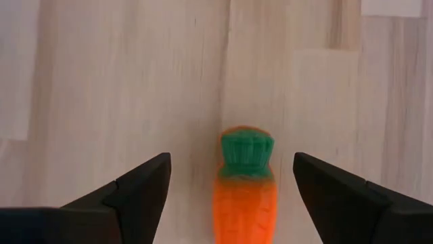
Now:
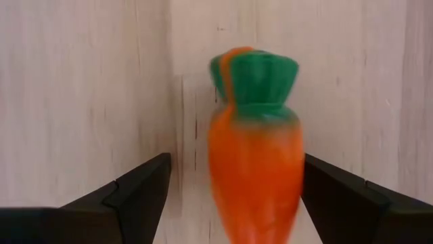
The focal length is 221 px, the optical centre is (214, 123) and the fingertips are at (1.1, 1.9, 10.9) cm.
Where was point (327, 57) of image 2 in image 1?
[330, 136]
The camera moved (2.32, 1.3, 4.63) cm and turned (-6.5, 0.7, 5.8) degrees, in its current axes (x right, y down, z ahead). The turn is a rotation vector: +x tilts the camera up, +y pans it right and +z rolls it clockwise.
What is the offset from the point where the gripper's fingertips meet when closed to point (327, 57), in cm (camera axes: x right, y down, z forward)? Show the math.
Match in image 1: (330, 136)
Lens distortion: small
Without the rotation = (330, 136) rotated by (6.5, -0.7, -5.8) degrees = (326, 99)
Shift in y = 99 - 57 = 42 px
Pixels from centre = 99 - 123 = -24 px
Depth = (focal length · move down - pixels from centre · move ahead) / shift = (221 · 1.3 - (-24) · 4.63) / 42 = (287.3 - (-111.12)) / 42 = 398.42 / 42 = 9.5 cm
Right of the camera = (x - centre x) · depth / focal length = (327 - 214) · 9.5 / 221 = 4.9 cm
Down from the camera = (y - centre y) · depth / focal length = (57 - 123) · 9.5 / 221 = -2.8 cm
From the fingertips = (right, down, depth) - fingertips = (4.9, -2.8, 9.5) - (1.1, 1.9, 10.9) = (3.8, -4.7, -1.4) cm
Between the fingers? no
